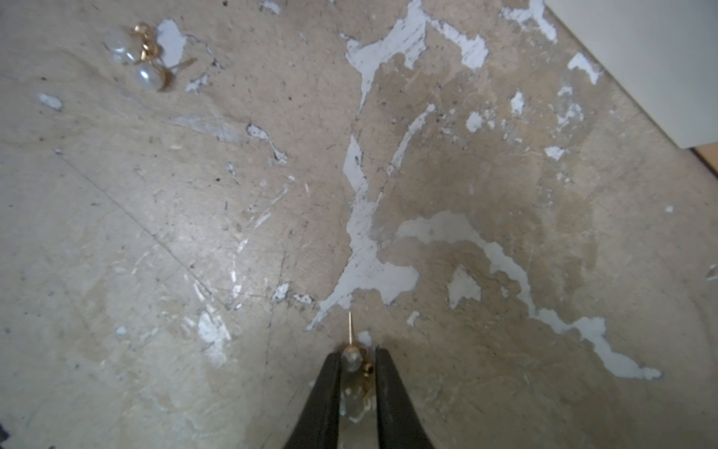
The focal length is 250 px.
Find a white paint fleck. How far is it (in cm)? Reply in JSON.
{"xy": [579, 63], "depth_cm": 11.2}
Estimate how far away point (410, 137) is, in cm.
10.2
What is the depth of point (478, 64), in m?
0.106
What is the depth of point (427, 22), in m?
0.103
